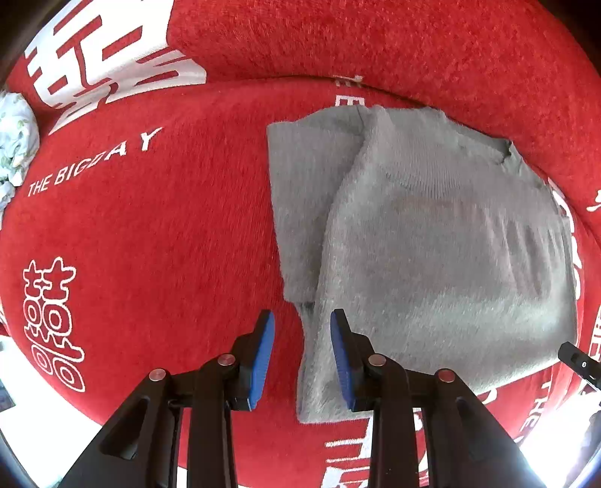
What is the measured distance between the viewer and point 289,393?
0.514 ft

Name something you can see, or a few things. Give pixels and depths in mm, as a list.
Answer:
- red plush cover [150, 232]: 173 mm

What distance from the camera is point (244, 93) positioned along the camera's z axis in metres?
0.20

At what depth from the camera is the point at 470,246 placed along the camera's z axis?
0.16 m

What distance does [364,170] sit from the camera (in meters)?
0.17

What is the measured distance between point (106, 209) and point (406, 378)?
269mm

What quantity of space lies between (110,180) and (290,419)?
285mm

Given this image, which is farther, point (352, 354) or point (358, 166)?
point (358, 166)

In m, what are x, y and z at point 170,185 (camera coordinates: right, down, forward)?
(-0.120, -0.063, 0.179)

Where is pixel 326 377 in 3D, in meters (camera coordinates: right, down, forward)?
(0.016, 0.082, 0.139)

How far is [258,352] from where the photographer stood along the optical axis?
0.264 feet

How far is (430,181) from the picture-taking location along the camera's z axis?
179mm

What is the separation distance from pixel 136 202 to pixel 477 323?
0.33 meters

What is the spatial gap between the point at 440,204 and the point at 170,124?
0.887ft

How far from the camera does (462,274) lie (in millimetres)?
158

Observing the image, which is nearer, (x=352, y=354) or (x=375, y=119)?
(x=352, y=354)

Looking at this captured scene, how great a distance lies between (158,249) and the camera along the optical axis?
0.17 metres
